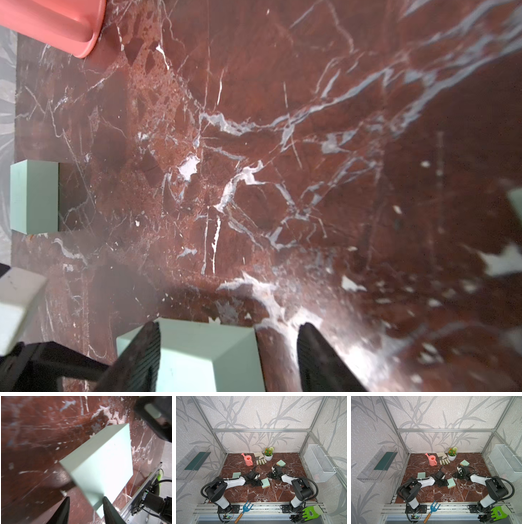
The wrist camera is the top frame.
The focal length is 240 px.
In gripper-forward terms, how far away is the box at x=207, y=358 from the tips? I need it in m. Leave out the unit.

0.007

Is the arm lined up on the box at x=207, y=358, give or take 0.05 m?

yes

